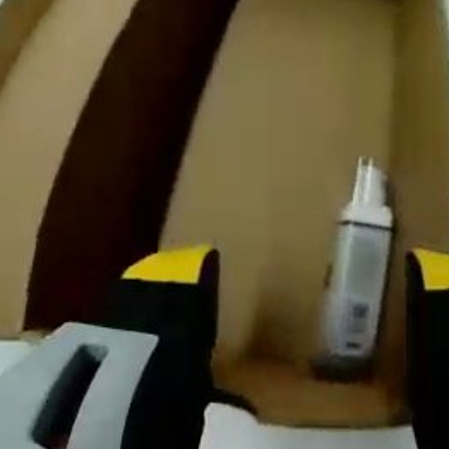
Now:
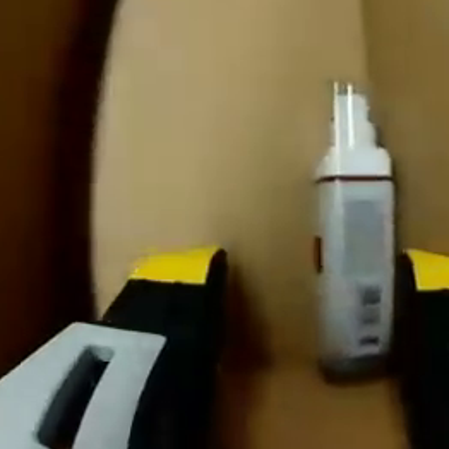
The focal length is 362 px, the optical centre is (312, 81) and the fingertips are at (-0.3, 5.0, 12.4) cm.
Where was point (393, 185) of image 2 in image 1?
[391, 235]
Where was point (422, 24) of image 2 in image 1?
[427, 119]
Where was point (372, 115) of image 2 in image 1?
[385, 183]
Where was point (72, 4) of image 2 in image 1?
[177, 67]
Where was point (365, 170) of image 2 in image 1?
[373, 221]
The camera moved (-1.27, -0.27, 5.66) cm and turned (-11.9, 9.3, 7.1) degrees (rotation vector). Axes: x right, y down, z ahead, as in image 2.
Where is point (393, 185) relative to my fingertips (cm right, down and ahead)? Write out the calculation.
In image 1: (391, 235)
Lens distortion: too large to triangulate
Estimated depth ≈ 14.5 cm
Right of the camera ≈ 3.4 cm
Down from the camera ≈ 4.4 cm
From the fingertips = (right, down, depth) − fingertips = (3.4, 4.4, 14.5) − (-0.3, 5.0, 12.4) = (3.7, -0.6, 2.1) cm
Would the fingertips close on that exact spot? no
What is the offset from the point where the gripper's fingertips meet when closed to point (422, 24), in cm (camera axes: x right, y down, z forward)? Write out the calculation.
In image 1: (427, 119)
Lens distortion: small
Without the rotation = (427, 119) rotated by (11.9, -9.3, -7.1) degrees = (364, 33)
Shift in x = 364 − 422 = -58 px
Pixels from centre = 364 − 312 = 52 px
Depth = (focal length × move right − pixels from centre × move ahead) ÷ shift = (362 × (-1.27) − 52 × 5.66) ÷ (-58) = (-459.74 − 294.32) ÷ (-58) = -754.06 ÷ (-58) = 13.0 cm
Right of the camera ≈ 4.1 cm
Down from the camera ≈ -2.1 cm
From the fingertips = (right, down, depth) − fingertips = (4.1, -2.1, 13.0) − (-0.3, 5.0, 12.4) = (4.4, -7.1, 0.6) cm
Would the fingertips close on that exact spot? no
